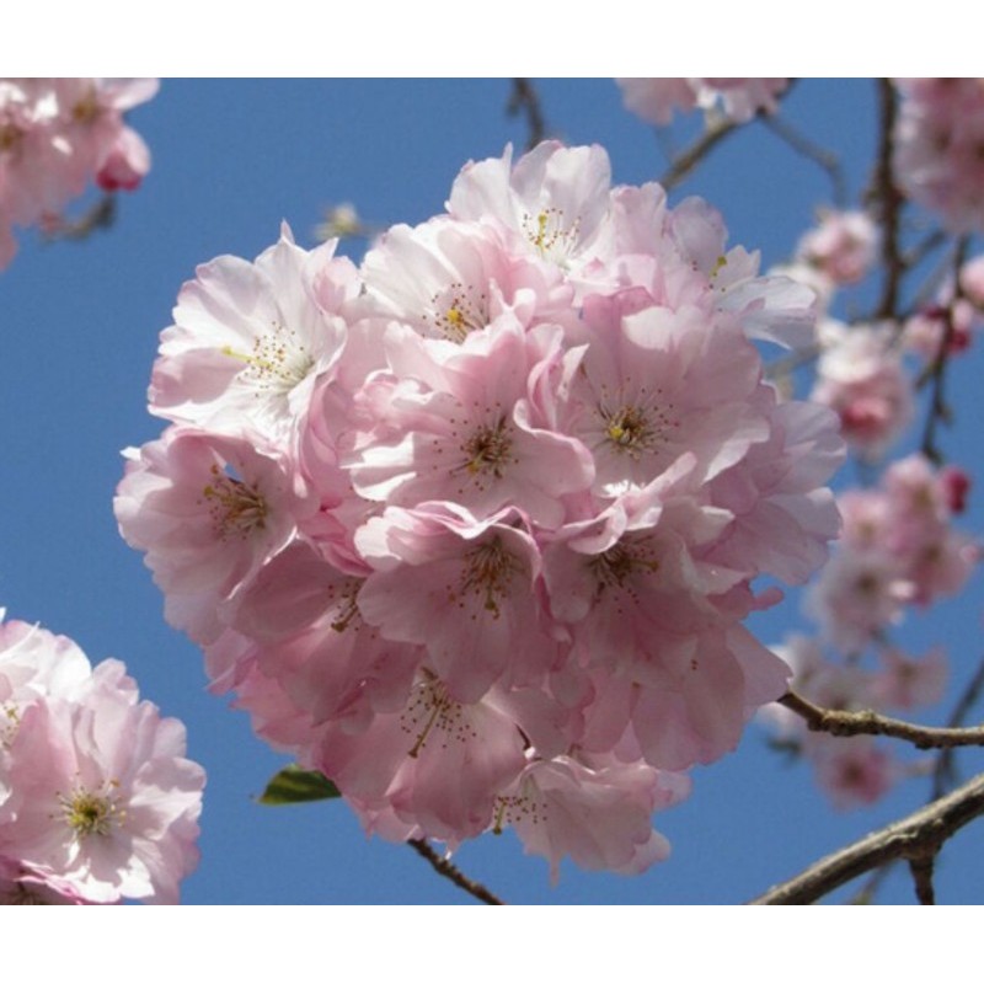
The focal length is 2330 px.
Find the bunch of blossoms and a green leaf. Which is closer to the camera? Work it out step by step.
Bunch of blossoms: at (490, 502), depth ~ 38.2 cm
Green leaf: at (298, 787), depth ~ 49.2 cm
Depths: 38.2 < 49.2
Closer to the camera: bunch of blossoms
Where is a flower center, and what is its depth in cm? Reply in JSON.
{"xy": [274, 361], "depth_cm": 41.3}
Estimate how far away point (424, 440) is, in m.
0.386
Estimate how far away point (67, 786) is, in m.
0.467
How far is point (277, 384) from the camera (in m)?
0.410
